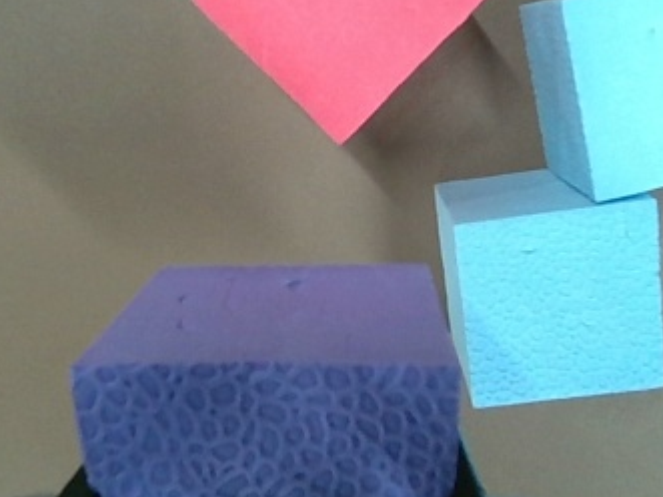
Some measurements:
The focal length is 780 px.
From the purple block at 267,453, how far is point 47,109 in inches? Format: JSON
=> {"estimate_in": 8.1}
What's the distance from my viewpoint to the purple block at 267,453 in inches? Format: JSON
=> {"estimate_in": 4.9}
Tell me by how much point 307,149 is farther from the camera than point 371,93. [inches] Format: JSON
=> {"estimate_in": 2.5}
From the camera's point of view, which is nearer: point 345,373 or point 141,203? Format: JSON
=> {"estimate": "point 345,373"}
how far point 307,149 from point 141,203
[inches] Format: JSON
=> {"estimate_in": 2.6}
Can you estimate how far point 385,301 is from point 345,373 in inches? Format: JSON
=> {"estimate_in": 1.4}
